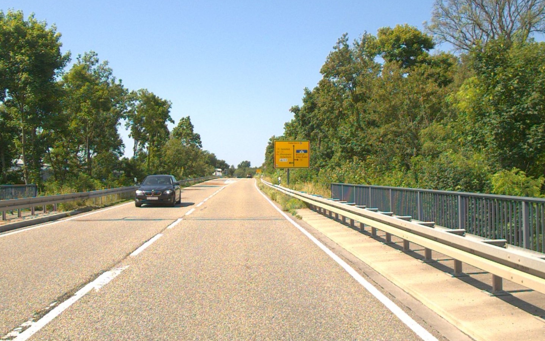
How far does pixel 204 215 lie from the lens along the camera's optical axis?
2203cm

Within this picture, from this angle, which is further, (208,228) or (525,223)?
(208,228)

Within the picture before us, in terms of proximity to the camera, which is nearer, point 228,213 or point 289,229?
point 289,229

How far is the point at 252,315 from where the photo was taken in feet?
21.0

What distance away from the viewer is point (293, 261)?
10.5m

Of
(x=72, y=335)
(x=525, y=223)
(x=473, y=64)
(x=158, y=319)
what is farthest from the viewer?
(x=473, y=64)

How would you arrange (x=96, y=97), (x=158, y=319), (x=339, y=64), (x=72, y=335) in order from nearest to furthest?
(x=72, y=335) < (x=158, y=319) < (x=339, y=64) < (x=96, y=97)

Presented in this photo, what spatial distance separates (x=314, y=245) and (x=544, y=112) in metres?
18.8

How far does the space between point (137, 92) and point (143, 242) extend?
63831 millimetres

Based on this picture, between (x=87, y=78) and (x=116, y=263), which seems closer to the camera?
(x=116, y=263)

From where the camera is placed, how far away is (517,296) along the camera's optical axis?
6934 millimetres

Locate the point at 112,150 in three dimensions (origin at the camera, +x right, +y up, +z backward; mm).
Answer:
(-15852, 1858, -60142)

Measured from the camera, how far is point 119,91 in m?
71.6

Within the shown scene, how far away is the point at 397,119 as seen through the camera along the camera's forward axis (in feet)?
115

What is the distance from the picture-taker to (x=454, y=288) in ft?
24.8

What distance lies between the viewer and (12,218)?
749 inches

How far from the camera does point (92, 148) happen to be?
60773 millimetres

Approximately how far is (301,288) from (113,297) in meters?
2.39

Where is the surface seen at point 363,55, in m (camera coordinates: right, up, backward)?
(6.80, 8.22, -46.16)

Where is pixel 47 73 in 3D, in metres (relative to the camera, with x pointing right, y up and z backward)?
(-13.56, 5.58, -36.48)

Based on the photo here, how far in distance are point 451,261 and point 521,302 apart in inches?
113

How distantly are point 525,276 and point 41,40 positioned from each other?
120ft

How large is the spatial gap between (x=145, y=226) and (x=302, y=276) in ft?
29.4
